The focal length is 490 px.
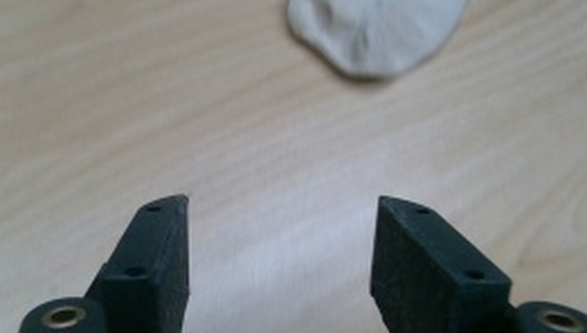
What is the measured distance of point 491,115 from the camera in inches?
9.26

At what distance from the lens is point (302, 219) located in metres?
0.185

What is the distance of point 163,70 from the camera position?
228 millimetres

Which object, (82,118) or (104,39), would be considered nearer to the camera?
(82,118)

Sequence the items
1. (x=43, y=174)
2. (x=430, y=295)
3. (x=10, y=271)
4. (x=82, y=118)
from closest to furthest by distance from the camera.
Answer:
(x=430, y=295)
(x=10, y=271)
(x=43, y=174)
(x=82, y=118)

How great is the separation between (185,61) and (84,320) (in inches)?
7.34

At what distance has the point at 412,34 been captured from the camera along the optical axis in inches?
10.60

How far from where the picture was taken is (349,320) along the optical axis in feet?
0.528

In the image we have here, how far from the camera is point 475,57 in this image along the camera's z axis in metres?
0.263

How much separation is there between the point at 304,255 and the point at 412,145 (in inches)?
2.94

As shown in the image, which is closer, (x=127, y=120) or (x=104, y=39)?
(x=127, y=120)

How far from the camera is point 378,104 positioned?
231mm

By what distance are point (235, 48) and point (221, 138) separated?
0.201ft

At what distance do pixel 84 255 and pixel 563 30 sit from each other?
0.271m

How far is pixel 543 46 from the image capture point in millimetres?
276

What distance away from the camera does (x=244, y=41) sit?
25.0 centimetres

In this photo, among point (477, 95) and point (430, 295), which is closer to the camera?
point (430, 295)

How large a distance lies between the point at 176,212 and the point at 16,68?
16.6 centimetres

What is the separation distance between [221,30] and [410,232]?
0.191 m

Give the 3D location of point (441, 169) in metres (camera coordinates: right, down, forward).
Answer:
(0.060, 0.002, 0.210)

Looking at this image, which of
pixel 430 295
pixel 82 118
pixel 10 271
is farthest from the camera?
pixel 82 118

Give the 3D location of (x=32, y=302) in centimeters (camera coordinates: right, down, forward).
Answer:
(-8.6, 4.5, 14.9)

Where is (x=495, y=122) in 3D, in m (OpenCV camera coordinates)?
(0.090, -0.019, 0.233)
